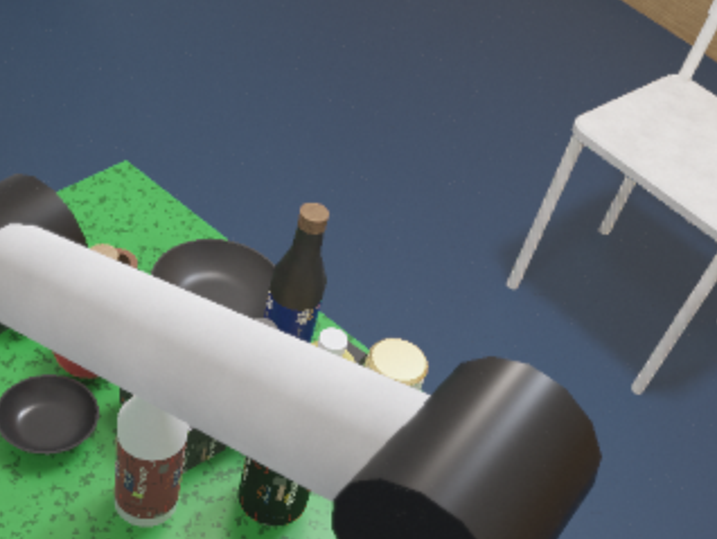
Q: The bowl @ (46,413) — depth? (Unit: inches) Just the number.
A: 40.8
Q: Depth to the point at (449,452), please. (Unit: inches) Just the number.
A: 12.6
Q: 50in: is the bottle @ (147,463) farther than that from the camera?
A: no
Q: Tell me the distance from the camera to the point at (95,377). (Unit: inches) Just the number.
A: 43.0
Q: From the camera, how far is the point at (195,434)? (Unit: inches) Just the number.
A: 38.8
